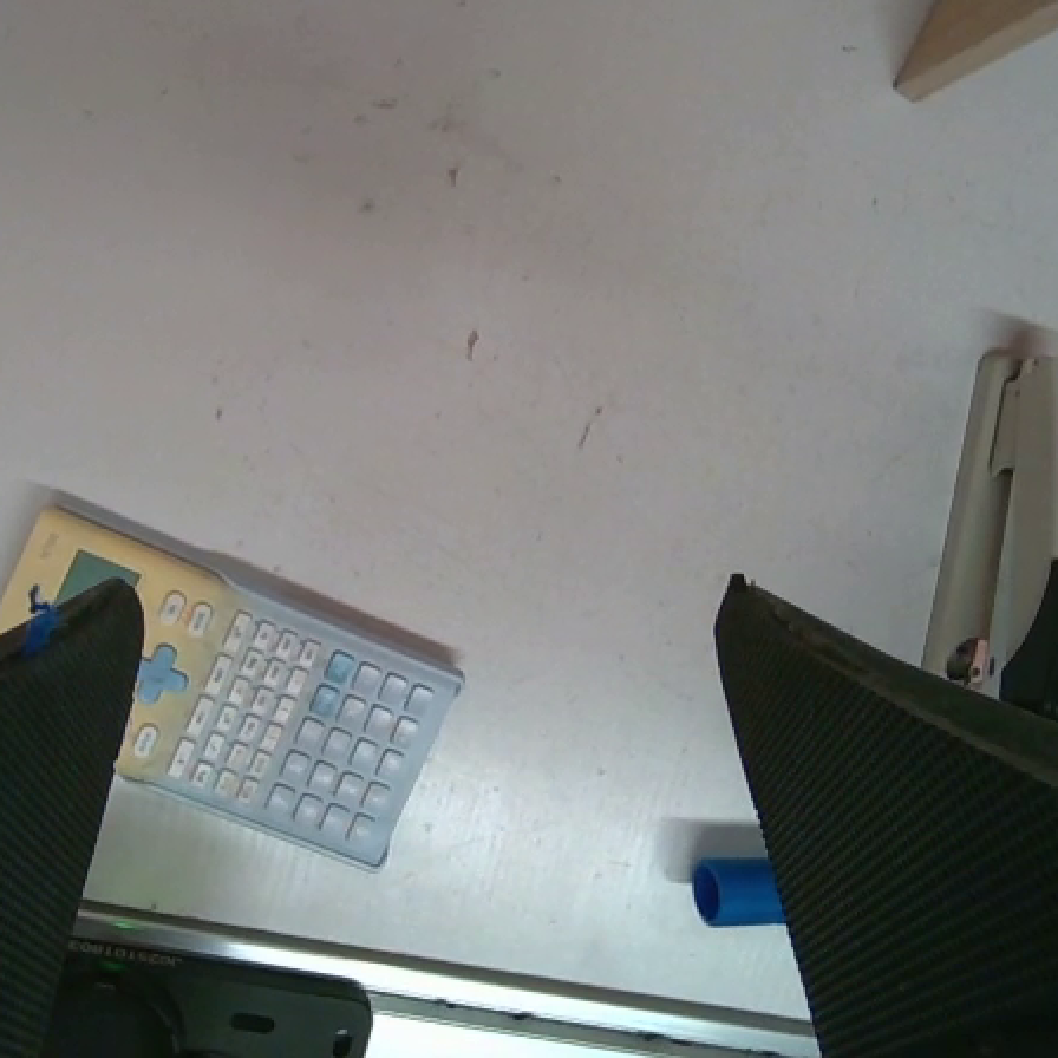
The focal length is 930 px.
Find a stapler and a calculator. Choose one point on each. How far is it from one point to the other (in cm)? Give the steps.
Stapler: at (1021, 615), depth ≈ 35.1 cm
Calculator: at (282, 716), depth ≈ 33.2 cm
Difference in the image plane ≈ 28.0 cm
Depth difference = 35.1 − 33.2 = 1.9 cm
Distance = √(difference in the image plane² + depth difference²) = √(28.0² + 1.9²) = 28.1 cm
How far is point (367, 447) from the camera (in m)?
0.346
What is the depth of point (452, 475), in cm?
35.2
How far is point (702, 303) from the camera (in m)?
0.366
